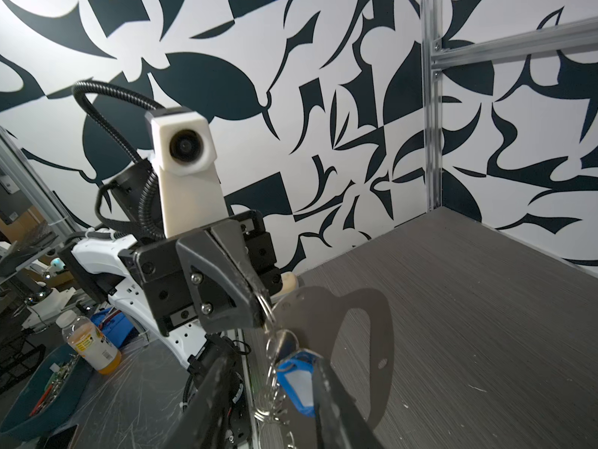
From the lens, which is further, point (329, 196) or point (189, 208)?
point (329, 196)

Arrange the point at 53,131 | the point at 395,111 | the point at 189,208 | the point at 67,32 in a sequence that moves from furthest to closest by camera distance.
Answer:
1. the point at 395,111
2. the point at 53,131
3. the point at 67,32
4. the point at 189,208

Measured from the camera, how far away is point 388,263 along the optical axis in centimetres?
72.3

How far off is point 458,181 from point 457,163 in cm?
5.1

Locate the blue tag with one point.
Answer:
[298,382]

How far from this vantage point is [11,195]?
527 millimetres

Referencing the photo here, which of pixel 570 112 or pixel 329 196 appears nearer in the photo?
pixel 570 112

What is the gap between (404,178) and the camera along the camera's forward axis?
0.860m

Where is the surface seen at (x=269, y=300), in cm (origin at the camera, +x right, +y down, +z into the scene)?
(-1.6, 3.6, 12.5)

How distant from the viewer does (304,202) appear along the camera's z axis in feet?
2.550

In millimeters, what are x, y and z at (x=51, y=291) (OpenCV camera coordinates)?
(-1080, 272, 974)

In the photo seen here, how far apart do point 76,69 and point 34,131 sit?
0.161m

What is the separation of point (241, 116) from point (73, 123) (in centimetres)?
37.5

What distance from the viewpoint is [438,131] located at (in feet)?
2.626

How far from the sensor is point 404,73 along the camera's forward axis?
725 millimetres

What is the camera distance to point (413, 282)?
651mm

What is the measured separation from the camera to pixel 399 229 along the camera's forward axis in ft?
2.744

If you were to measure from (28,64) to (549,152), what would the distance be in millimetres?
1074
